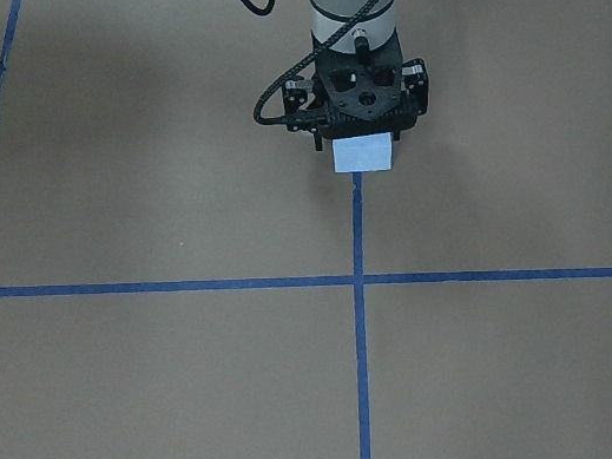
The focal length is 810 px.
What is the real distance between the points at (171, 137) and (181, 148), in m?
0.016
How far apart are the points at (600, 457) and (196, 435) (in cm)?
38.3
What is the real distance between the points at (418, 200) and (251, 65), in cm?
25.0
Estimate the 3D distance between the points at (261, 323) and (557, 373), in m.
0.298
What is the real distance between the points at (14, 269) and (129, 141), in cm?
17.5
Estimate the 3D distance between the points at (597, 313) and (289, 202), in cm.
34.1
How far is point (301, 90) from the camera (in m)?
0.782
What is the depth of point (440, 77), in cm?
93.4
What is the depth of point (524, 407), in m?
0.788
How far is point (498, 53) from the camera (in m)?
0.957
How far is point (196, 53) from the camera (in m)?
0.932
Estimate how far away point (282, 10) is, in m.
0.967
